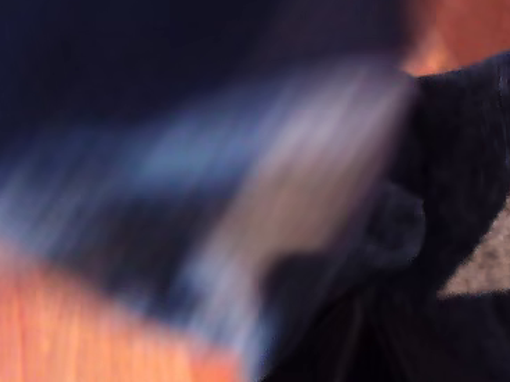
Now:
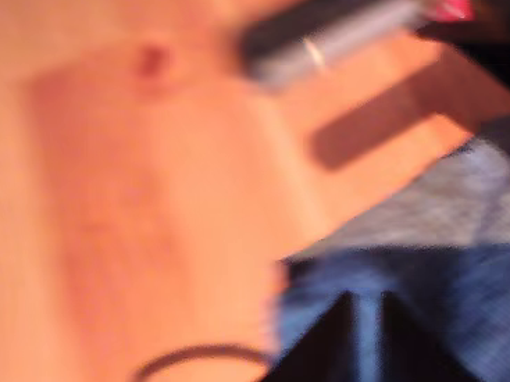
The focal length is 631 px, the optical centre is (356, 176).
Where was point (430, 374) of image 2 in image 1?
on the gripper
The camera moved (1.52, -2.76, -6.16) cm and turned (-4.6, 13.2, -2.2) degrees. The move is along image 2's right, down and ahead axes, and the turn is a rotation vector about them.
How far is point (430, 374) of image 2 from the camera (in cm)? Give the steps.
Match in image 1: it moves with the camera, so can't triangulate
Estimated depth ≈ 9.4 cm
